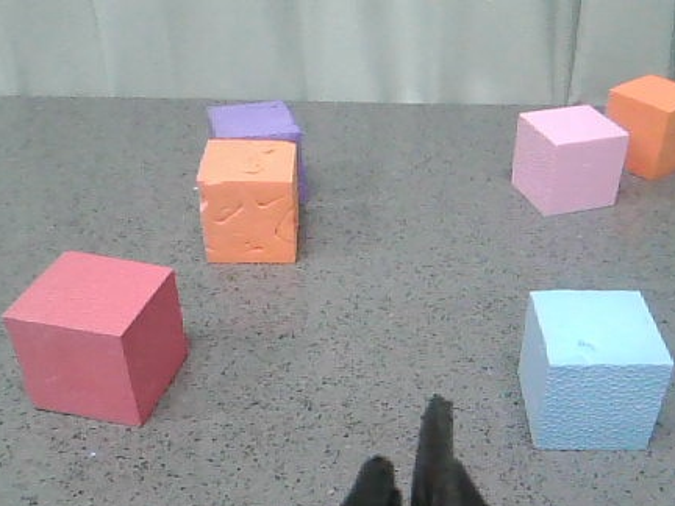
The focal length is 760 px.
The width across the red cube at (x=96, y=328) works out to 9.4 cm.
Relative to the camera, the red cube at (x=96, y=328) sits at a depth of 36.1 cm.
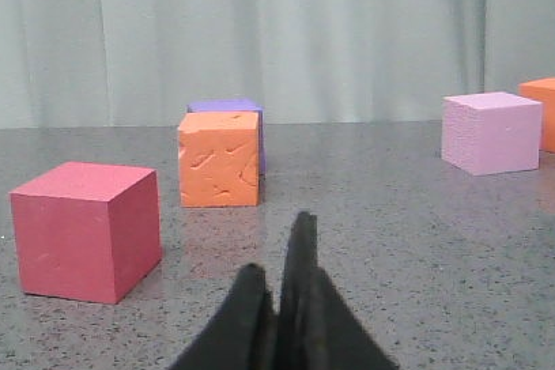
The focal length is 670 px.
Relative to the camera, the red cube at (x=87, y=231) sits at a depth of 35.9 cm.
